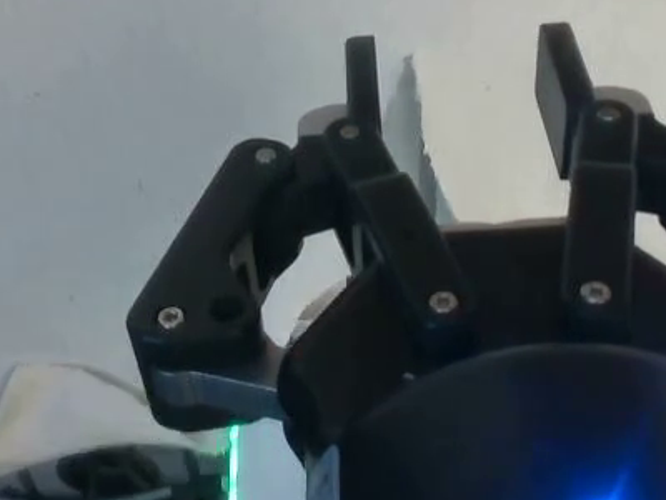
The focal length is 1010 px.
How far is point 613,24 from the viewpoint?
43.6 centimetres

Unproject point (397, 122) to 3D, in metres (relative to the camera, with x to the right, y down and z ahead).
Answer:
(0.030, -0.060, 0.475)

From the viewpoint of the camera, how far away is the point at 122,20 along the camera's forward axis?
0.433 m

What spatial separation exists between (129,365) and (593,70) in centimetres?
33.2

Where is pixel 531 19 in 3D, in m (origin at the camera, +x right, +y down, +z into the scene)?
(0.085, -0.099, 0.433)

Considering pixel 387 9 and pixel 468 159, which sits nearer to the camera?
pixel 387 9

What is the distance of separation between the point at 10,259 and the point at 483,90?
271 millimetres

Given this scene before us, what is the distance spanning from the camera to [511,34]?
439mm

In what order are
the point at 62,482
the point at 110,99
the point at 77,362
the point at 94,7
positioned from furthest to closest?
the point at 62,482 → the point at 77,362 → the point at 110,99 → the point at 94,7

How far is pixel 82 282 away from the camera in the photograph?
56.6 centimetres

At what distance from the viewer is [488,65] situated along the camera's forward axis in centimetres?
45.2

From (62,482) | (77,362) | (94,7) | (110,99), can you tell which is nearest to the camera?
(94,7)

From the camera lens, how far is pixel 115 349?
61.3 cm

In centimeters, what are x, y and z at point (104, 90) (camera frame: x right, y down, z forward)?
(-10.5, -7.3, 46.2)

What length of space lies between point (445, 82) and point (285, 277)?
0.160 m

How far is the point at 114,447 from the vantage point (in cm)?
68.9

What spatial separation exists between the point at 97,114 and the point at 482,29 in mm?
181

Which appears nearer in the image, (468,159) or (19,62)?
(19,62)

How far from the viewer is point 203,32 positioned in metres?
0.437

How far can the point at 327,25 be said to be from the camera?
1.429 feet

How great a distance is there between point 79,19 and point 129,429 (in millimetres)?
320

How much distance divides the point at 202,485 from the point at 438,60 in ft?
1.283
